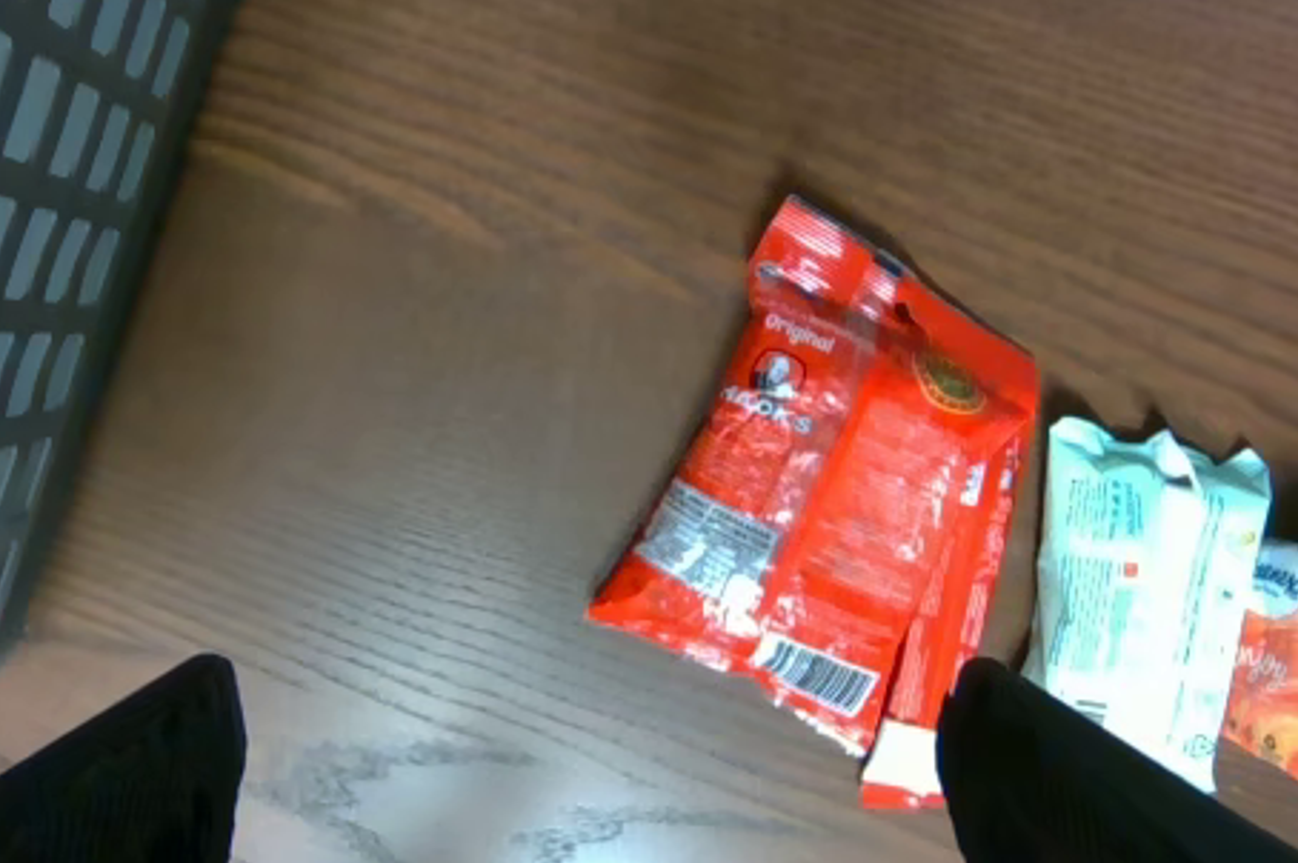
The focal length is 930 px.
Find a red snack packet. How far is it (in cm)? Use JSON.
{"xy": [796, 535], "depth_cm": 31.3}
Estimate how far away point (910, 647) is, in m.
0.336
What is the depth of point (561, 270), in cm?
34.9
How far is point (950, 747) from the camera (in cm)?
9.4
